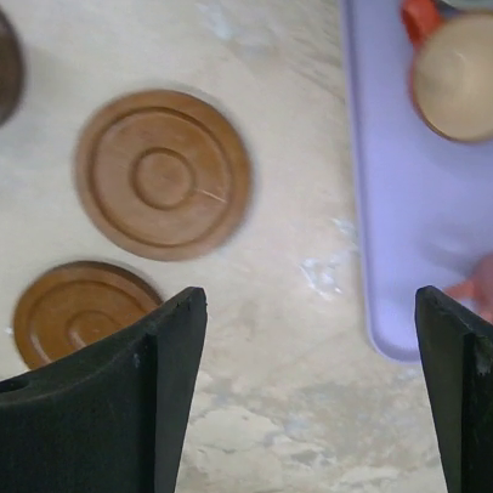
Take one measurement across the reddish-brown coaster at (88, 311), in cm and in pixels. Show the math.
Real size ≈ 9.8 cm
Edge pixels: (12, 334), (135, 276)
Size in pixels = √((135 − 12)² + (334 − 276)²) = 136 px
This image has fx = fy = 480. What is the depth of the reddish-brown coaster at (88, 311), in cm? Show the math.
Distance from the camera = focal length × real size / size in pixels = 480 × 9.8 / 136 = 34.6 cm
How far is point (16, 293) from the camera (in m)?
0.33
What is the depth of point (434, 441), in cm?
40.3
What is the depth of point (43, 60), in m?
0.28
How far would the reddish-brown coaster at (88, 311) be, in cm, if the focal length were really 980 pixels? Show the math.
Distance from the camera = focal length × real size / size in pixels = 980 × 9.8 / 136 = 70.6 cm
